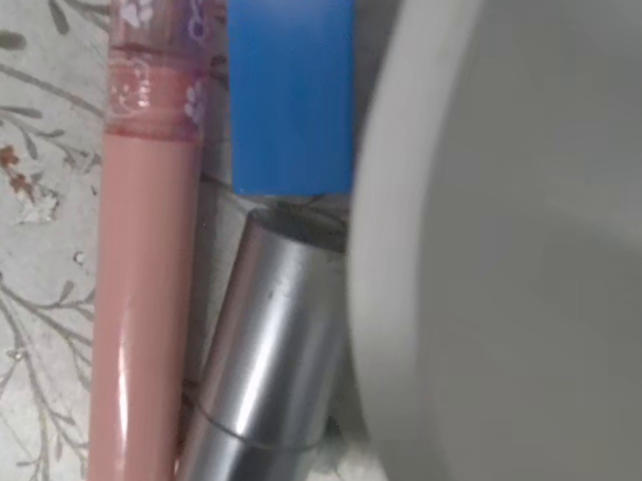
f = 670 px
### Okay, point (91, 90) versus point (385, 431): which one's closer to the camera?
It's point (385, 431).

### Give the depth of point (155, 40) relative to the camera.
Roughly 11.5 centimetres from the viewpoint.

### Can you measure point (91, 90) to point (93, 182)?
I get 1.6 centimetres.

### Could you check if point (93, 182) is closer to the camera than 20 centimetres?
yes

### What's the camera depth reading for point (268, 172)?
11.0 centimetres from the camera.

